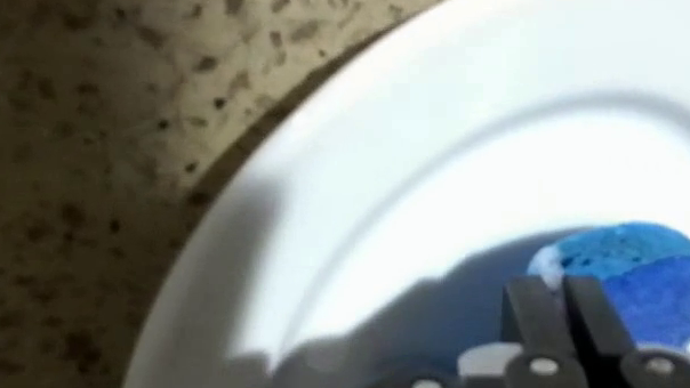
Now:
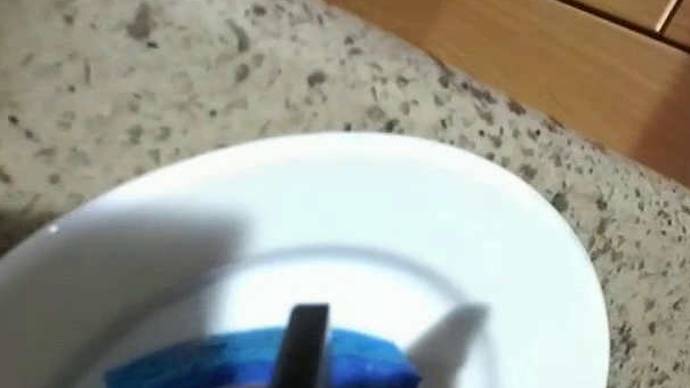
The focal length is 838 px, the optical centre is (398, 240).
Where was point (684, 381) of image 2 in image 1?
out of view
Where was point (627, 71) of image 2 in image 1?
out of view
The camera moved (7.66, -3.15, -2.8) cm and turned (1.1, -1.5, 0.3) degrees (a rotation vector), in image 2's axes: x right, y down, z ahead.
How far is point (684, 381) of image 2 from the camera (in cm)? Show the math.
Match in image 1: out of view, so can't triangulate
Estimated depth ≈ 34.5 cm
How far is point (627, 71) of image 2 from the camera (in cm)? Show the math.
Match in image 1: out of view, so can't triangulate
Estimated depth ≈ 47.8 cm
